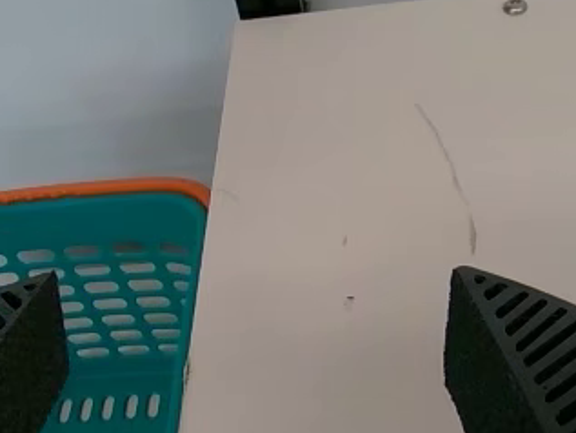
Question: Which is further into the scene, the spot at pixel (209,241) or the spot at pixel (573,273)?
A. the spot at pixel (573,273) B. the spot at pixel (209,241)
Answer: B.

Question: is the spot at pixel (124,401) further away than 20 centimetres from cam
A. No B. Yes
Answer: B.

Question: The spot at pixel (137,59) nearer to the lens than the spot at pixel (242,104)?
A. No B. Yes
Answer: A.

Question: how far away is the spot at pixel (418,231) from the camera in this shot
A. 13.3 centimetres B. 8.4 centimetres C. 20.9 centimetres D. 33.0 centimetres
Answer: D.

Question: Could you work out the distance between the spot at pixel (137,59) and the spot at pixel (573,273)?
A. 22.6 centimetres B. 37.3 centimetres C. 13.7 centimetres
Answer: B.

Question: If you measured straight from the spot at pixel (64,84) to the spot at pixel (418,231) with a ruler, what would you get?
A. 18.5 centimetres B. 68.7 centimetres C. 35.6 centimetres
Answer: C.

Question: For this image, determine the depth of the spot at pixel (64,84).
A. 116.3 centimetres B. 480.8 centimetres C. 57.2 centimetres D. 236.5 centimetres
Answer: C.

